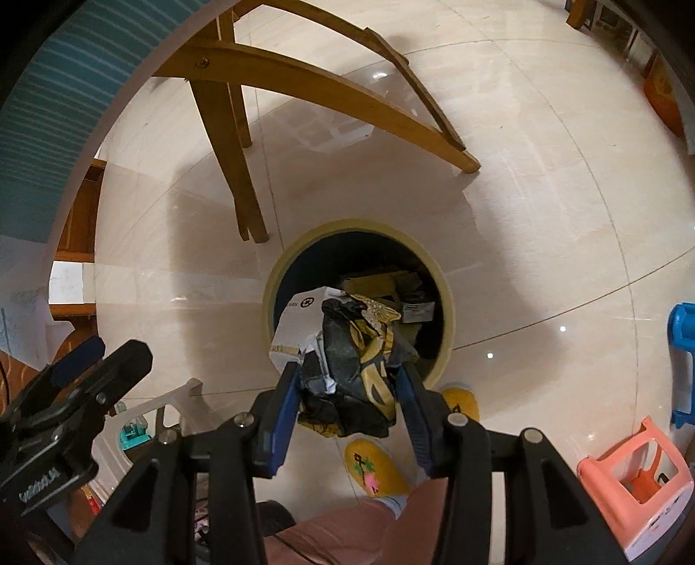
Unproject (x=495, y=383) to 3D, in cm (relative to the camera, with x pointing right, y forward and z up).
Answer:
(28.9, 44.7, -16.6)

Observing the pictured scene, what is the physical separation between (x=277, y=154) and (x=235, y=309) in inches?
16.76

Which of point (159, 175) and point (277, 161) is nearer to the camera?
point (277, 161)

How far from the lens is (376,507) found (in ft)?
1.31

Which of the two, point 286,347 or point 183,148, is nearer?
point 286,347

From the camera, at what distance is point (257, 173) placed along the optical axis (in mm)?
630

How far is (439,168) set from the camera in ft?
1.58

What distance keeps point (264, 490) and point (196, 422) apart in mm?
310

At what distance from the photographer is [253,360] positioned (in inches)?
25.10

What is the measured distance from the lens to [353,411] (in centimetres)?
9.7

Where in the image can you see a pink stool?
[639,478]

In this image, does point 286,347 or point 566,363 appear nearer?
point 286,347

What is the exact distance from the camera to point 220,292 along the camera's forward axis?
675 mm

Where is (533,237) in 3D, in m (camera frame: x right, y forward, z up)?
(0.365, 0.422, 0.122)

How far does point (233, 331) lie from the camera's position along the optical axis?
0.66 metres

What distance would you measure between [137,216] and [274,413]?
129.1cm

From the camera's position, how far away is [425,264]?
0.27m

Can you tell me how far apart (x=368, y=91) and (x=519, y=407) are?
589 millimetres
